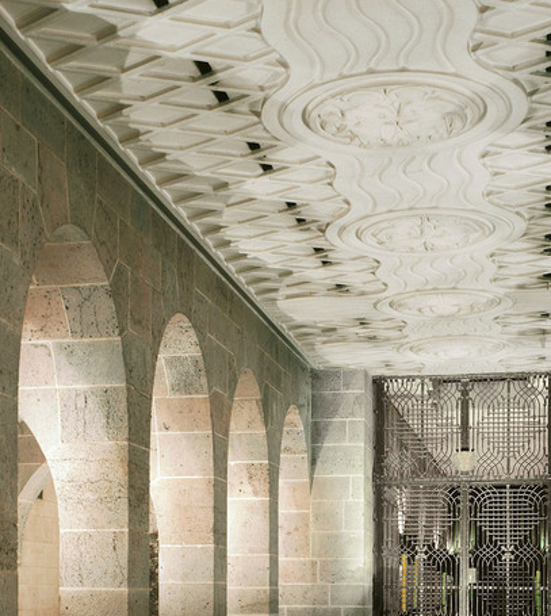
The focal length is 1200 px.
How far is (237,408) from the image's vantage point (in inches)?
413

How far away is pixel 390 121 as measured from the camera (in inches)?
231

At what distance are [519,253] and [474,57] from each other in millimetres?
3307

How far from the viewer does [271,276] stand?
9130 mm

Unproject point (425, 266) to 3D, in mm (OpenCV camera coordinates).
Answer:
(1080, -301, 8613)

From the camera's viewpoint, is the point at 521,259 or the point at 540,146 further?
the point at 521,259

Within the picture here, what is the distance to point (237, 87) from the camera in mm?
5589

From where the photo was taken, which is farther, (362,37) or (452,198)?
(452,198)

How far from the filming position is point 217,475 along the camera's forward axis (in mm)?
8619

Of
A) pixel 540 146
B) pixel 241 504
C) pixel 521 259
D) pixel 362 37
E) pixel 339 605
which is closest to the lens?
pixel 362 37

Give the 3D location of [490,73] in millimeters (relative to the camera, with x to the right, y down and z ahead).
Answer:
(952, -1034, 5324)

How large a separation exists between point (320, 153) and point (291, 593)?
7.65 m

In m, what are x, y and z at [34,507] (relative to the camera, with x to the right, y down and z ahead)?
(-2.44, 2.02, 12.19)

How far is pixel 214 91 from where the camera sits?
5737 mm

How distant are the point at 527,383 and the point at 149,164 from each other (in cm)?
788

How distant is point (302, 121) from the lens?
5.93 m

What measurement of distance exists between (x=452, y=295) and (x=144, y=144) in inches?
154

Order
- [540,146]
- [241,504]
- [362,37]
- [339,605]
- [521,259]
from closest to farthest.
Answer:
[362,37], [540,146], [521,259], [241,504], [339,605]

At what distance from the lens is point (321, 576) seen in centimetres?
1302

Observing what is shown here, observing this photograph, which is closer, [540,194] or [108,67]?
[108,67]

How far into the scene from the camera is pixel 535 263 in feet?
28.0

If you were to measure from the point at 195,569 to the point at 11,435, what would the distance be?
3.62m

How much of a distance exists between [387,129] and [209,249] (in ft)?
8.57
